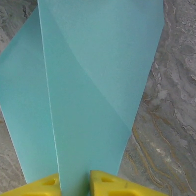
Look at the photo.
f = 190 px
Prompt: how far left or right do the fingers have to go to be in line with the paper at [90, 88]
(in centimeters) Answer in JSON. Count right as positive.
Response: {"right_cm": 0.7}

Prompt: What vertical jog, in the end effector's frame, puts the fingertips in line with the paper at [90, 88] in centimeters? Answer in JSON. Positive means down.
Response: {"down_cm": -3.7}

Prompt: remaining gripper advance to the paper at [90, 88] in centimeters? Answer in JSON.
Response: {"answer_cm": 2.8}

